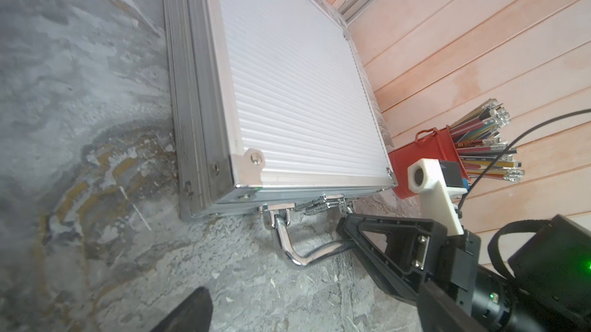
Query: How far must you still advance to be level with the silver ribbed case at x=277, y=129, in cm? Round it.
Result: Still 7 centimetres.
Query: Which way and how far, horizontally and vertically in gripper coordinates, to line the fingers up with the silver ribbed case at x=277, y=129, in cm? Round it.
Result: Move the gripper 2 centimetres left and 5 centimetres up.
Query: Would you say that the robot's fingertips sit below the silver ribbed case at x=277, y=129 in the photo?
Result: Yes.
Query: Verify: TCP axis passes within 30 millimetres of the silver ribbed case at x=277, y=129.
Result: no
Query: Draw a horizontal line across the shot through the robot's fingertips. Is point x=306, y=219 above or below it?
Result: Point x=306, y=219 appears above the robot's fingertips in the shot.
